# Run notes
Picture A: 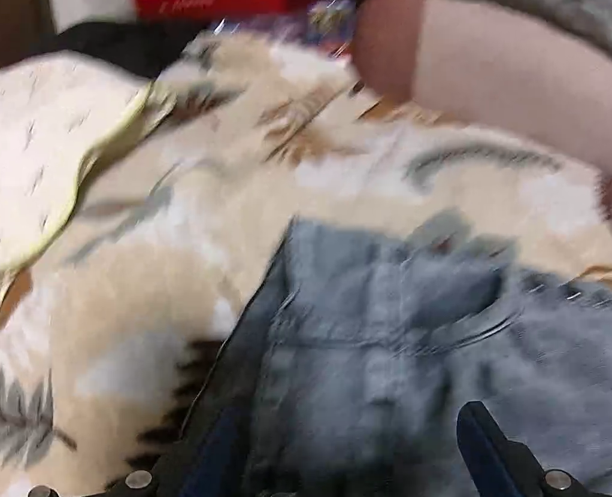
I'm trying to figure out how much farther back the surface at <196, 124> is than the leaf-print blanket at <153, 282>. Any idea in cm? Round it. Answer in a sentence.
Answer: I'd say 19 centimeters.
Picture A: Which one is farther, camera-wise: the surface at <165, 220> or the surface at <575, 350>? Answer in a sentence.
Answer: The surface at <165, 220> is further away.
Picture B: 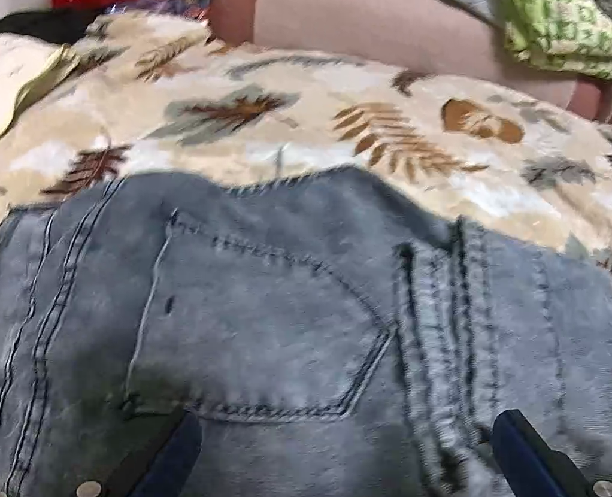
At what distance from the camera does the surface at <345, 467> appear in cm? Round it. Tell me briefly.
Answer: Roughly 13 centimeters from the viewpoint.
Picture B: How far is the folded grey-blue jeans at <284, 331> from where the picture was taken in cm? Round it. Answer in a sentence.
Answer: I'd say 18 centimeters.
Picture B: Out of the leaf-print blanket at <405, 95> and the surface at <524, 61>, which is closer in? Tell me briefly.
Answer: Going with the leaf-print blanket at <405, 95>.
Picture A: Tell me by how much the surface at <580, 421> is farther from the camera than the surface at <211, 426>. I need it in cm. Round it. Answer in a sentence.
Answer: It's 4 centimeters farther away.
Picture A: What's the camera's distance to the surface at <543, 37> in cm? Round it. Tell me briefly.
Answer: About 35 centimeters.
